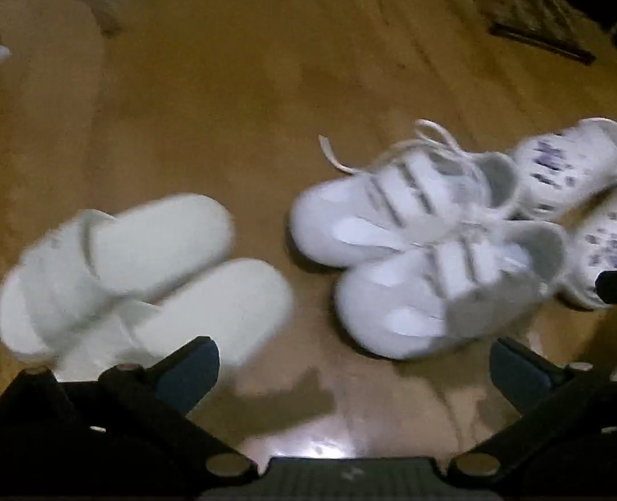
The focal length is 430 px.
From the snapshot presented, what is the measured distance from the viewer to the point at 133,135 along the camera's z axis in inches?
17.84

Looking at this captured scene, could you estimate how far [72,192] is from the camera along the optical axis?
1.360 ft

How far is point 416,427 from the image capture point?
364 millimetres

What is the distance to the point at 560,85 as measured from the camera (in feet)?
2.01

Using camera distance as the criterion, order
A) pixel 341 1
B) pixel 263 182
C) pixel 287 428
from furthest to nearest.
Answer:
pixel 341 1 → pixel 263 182 → pixel 287 428

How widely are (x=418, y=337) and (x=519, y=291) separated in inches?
4.08

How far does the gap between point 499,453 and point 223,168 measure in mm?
424

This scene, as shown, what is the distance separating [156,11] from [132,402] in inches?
25.54

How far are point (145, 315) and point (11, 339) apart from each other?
0.14 m

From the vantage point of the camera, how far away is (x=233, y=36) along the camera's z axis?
542mm

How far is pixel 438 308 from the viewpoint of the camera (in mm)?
359

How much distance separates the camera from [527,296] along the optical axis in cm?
35.6

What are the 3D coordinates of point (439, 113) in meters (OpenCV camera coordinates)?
(0.171, -0.184, 0.526)

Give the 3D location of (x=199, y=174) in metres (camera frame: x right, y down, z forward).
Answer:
(-0.118, -0.081, 0.442)

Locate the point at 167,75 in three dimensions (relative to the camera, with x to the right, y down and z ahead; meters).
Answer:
(-0.186, -0.224, 0.498)

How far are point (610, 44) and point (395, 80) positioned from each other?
68.9 cm

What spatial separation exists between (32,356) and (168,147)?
0.875 feet

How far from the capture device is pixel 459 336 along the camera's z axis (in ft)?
1.19

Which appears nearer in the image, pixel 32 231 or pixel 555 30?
pixel 32 231

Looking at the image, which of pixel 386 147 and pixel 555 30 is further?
pixel 555 30

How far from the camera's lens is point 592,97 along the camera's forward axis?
62.2cm

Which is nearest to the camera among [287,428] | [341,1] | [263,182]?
[287,428]

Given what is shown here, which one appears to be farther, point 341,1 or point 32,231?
point 341,1
